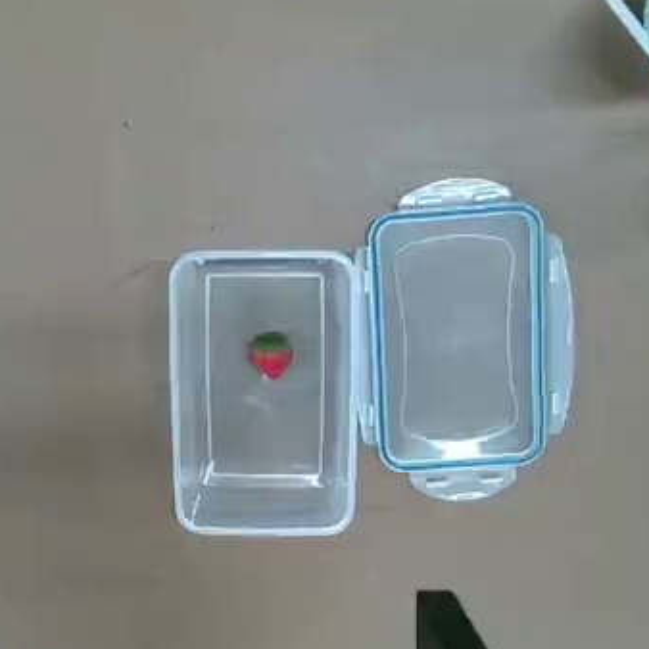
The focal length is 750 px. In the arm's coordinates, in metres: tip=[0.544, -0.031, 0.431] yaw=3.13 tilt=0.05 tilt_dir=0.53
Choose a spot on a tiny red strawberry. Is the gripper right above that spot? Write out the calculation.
Tiny red strawberry: pixel (271, 356)
Where the gripper would land: (260, 329)
Error right in the image ≈ 0.008 m
Error up in the image ≈ -0.017 m
Image right, in the arm's axes = (cos(yaw), sin(yaw)) = (cos(3.13), sin(3.13)) = (-1.000, 0.012)
Image up, in the arm's axes = (-sin(yaw), cos(yaw)) = (-0.012, -1.000)
Move = error right × image right + error up × image up = 0.008 × (-1.000, 0.012) + (-0.017) × (-0.012, -1.000) = (-0.008, 0.017) m
Target = tip + move = (0.544, -0.031) + (-0.008, 0.017) = (0.536, -0.014) m
Length of the move = √((-0.008)² + 0.017²) = 0.019 m
Lined up (within 0.02 m)? 0.019 < 0.02, so yes
